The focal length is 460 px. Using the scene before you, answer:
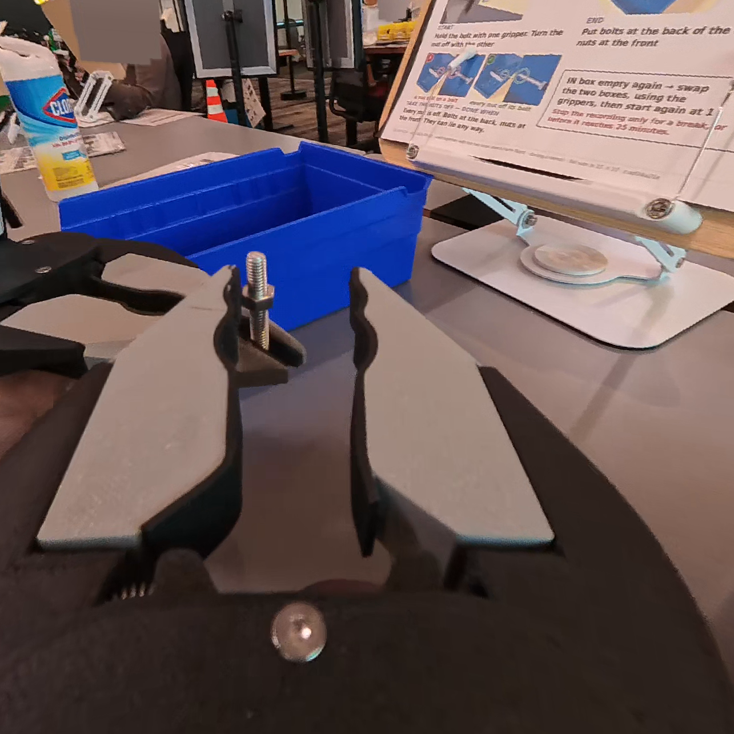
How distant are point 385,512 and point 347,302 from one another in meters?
0.35

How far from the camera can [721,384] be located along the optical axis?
34.7 cm

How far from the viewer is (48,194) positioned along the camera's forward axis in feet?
2.22

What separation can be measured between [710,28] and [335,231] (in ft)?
0.82

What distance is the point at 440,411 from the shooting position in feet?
0.29

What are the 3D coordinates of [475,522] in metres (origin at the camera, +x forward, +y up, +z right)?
(0.071, -0.021, 0.014)

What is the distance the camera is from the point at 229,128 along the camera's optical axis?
1.07m

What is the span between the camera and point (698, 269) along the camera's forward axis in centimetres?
45.9

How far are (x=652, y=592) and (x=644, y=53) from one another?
1.145 feet

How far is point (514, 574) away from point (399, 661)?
2.1 cm

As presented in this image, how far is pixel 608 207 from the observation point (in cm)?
29.5

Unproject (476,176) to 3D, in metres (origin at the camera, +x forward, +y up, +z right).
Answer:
(0.348, 0.146, 0.078)

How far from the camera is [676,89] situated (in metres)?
0.29

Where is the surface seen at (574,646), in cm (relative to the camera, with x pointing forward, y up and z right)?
(6.1, -3.1, 2.2)

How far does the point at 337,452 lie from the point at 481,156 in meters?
0.25

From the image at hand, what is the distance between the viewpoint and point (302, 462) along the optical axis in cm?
28.8

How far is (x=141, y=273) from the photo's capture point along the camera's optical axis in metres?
0.17
